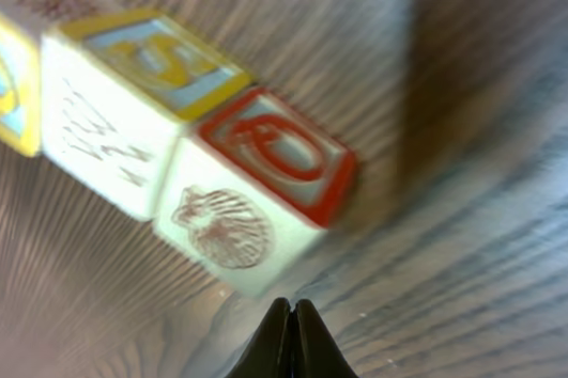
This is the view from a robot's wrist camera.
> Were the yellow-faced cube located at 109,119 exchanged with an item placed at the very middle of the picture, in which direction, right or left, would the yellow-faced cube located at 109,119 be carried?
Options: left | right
right
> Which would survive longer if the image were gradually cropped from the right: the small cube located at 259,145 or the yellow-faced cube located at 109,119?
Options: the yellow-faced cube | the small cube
the yellow-faced cube
